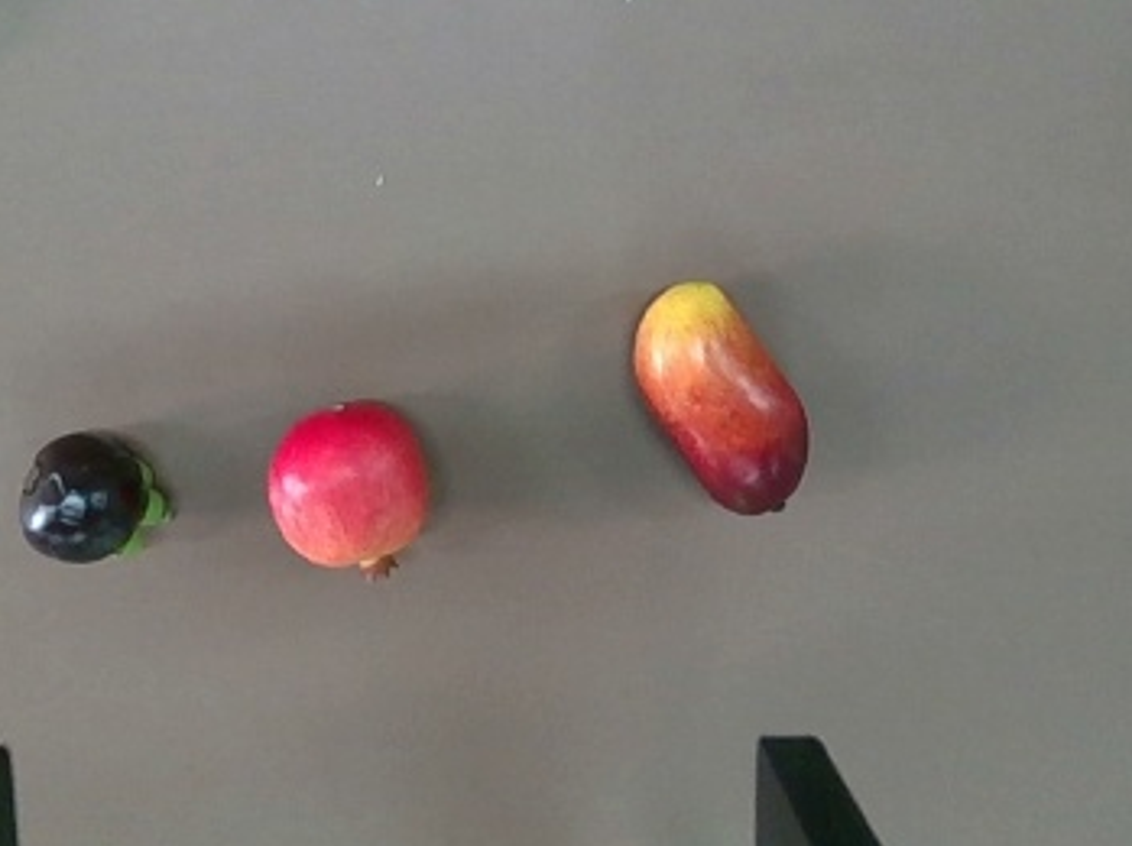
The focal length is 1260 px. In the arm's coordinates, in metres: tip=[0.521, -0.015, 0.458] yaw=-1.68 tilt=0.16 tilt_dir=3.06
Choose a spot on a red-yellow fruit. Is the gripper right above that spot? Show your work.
Red-yellow fruit: at (711, 380)
Where the gripper would land: (448, 193)
Offset right in the picture ≈ 0.123 m
Offset up in the picture ≈ -0.083 m
Picture right, in the arm's axes = (cos(yaw), sin(yaw)) = (cos(-1.68), sin(-1.68)) = (-0.109, -0.994)
Picture up, in the arm's axes = (-sin(yaw), cos(yaw)) = (0.994, -0.109)
Move = offset right · picture right + offset up · picture up = 0.123 · (-0.109, -0.994) + (-0.083) · (0.994, -0.109) = (-0.096, -0.113) m
New position = tip + move = (0.521, -0.015) + (-0.096, -0.113) = (0.425, -0.128) m
Length of the move = √((-0.096)² + (-0.113)²) = 0.148 m
Lined up (within 0.02 m)? 0.148 ≥ 0.02, so no
